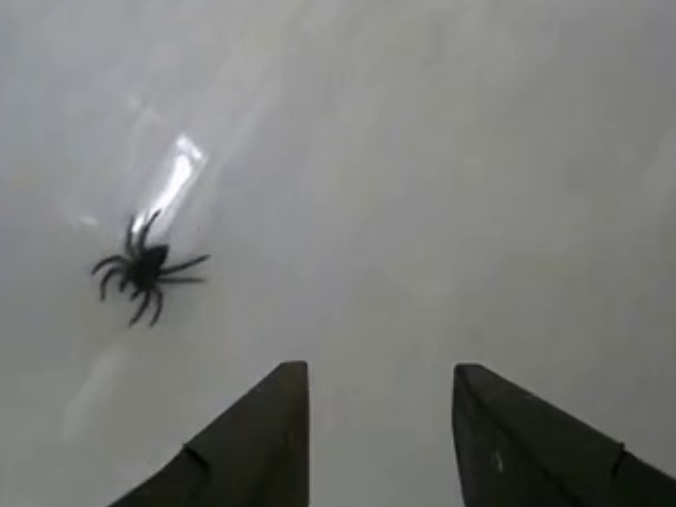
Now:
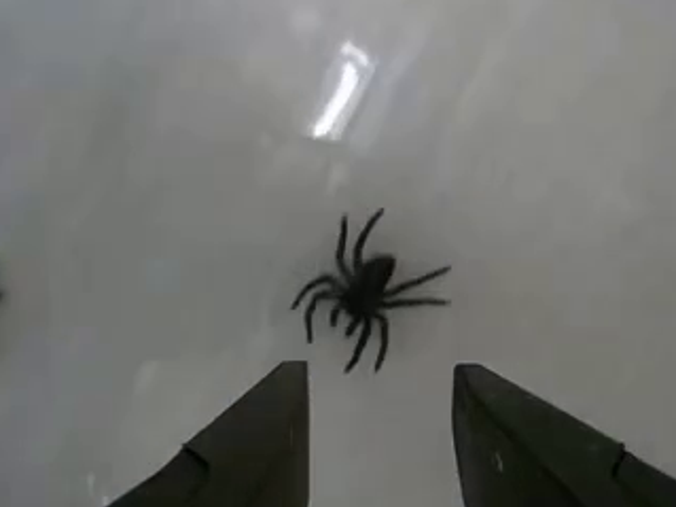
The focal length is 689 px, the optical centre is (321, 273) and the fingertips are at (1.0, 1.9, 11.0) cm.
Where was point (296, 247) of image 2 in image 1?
[94, 235]
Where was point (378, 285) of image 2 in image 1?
[156, 265]
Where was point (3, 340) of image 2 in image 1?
out of view
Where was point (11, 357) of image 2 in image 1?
out of view
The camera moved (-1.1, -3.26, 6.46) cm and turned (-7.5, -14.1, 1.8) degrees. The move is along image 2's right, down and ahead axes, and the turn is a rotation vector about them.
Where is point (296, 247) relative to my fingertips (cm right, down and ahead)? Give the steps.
In image 1: (94, 235)
Lens distortion: small
Corrected for the turn = (94, 235) rotated by (7.5, 14.1, -1.8) degrees = (267, 151)
Parallax in y = 151 - 247 = -96 px
Pixels from centre = 151 - 273 = -122 px
Depth = (focal length * move down - pixels from centre * move ahead) / parallax = (689 * (-3.26) - (-122) * 6.46) / (-96) = (-2246.14 - (-788.12)) / (-96) = -1458.02 / (-96) = 15.2 cm
Right of the camera = (x - centre x) * depth / focal length = (296 - 321) * 15.2 / 689 = -0.6 cm
Down from the camera = (y - centre y) * depth / focal length = (247 - 273) * 15.2 / 689 = -0.6 cm
From the fingertips = (right, down, depth) - fingertips = (-0.6, -0.6, 15.2) - (1.0, 1.9, 11.0) = (-1.6, -2.5, 4.2) cm
Would closing now pinch that exact spot? no
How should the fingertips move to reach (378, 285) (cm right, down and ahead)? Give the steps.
In image 1: (156, 265)
Lens distortion: small
Corrected for the turn = (156, 265) rotated by (7.5, 14.1, -1.8) degrees = (327, 178)
Parallax in y = 178 - 285 = -107 px
Pixels from centre = 178 - 273 = -95 px
Depth = (focal length * move down - pixels from centre * move ahead) / parallax = (689 * (-3.26) - (-95) * 6.46) / (-107) = (-2246.14 - (-613.7)) / (-107) = -1632.44 / (-107) = 15.3 cm
Right of the camera = (x - centre x) * depth / focal length = (378 - 321) * 15.3 / 689 = 1.3 cm
Down from the camera = (y - centre y) * depth / focal length = (285 - 273) * 15.3 / 689 = 0.3 cm
From the fingertips = (right, down, depth) - fingertips = (1.3, 0.3, 15.3) - (1.0, 1.9, 11.0) = (0.3, -1.6, 4.3) cm
Would closing now pinch that exact spot? no
